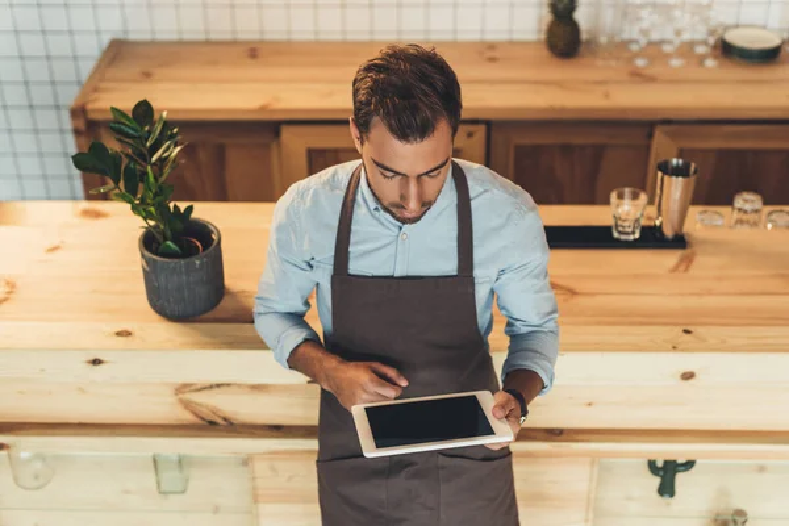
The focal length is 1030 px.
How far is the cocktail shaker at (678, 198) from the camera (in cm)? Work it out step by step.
Endpoints: (677, 157), (670, 239)
Physical span ~ 18.7 cm
Span in pixels = sqrt((677 - 670)**2 + (239 - 157)**2) = 82 px
Depth = focal length * physical span / span in pixels = 1030 * 18.7 / 82 = 234.9 cm
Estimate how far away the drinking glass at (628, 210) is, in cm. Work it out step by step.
Endpoints: (628, 187), (628, 241)
Physical span ~ 12.4 cm
Span in pixels = 241 - 187 = 54 px
Depth = focal length * physical span / span in pixels = 1030 * 12.4 / 54 = 236.5 cm
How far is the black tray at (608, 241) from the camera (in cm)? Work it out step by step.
Endpoints: (546, 237), (685, 238)
Physical span ~ 32.0 cm
Span in pixels = sqrt((685 - 546)**2 + (238 - 237)**2) = 139 px
Depth = focal length * physical span / span in pixels = 1030 * 32.0 / 139 = 237.1 cm
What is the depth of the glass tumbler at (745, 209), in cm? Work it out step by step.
Endpoints: (747, 191), (747, 228)
Physical span ~ 8.7 cm
Span in pixels = 228 - 191 = 37 px
Depth = focal length * physical span / span in pixels = 1030 * 8.7 / 37 = 242.2 cm
